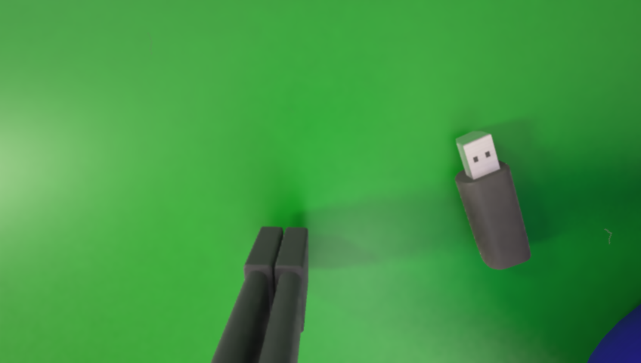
Input: Is the plug @ (490, 203) farther from the camera than the surface at (217, 314)? Answer yes or no.
Output: no
Input: Compute the depth of the surface at (281, 44) in camera coordinates. Use cm. Just the number.
Output: 8
Input: Measure how much further back the surface at (345, 351) is relative to the surface at (236, 146). Use cm. Just the number.
Output: 3
